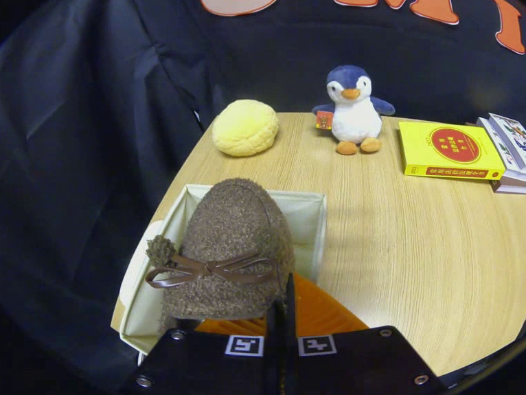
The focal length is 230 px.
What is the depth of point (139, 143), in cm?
74.8
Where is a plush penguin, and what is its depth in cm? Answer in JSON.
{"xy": [353, 109], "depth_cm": 46.0}
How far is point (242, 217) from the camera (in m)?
0.151
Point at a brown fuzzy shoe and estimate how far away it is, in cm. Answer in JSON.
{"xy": [231, 238], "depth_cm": 13.9}
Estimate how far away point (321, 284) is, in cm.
33.1
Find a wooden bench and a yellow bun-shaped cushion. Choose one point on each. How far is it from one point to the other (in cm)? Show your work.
Wooden bench: pixel (420, 252), depth: about 33.7 cm
Yellow bun-shaped cushion: pixel (245, 127), depth: about 49.0 cm
Gap in the image plane: about 44.2 cm
Depth gap = 49.0 - 33.7 = 15.3 cm
Distance = sqrt(gap in the image plane^2 + depth gap^2) = sqrt(44.2^2 + 15.3^2) = 46.8 cm
